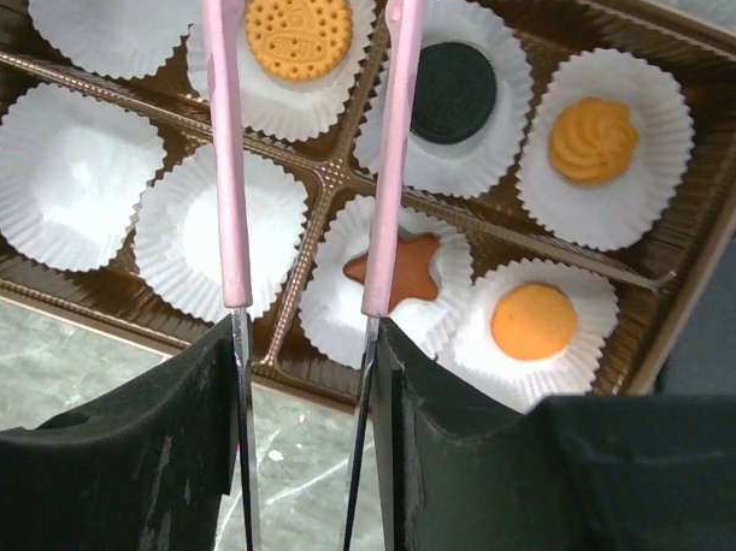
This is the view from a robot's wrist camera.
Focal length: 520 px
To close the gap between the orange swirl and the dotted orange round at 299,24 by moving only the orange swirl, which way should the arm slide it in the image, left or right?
Left.

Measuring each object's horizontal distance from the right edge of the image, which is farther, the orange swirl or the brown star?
The brown star.

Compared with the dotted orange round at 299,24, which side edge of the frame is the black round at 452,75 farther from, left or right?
Left.

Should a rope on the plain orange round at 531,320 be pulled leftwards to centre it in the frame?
Yes.

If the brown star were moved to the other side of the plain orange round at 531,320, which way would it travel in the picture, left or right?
Right.

